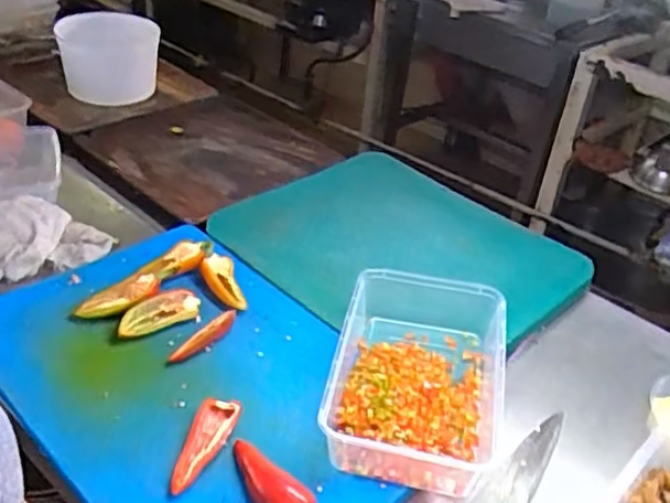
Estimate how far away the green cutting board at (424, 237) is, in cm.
89.0
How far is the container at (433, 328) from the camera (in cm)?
67.0
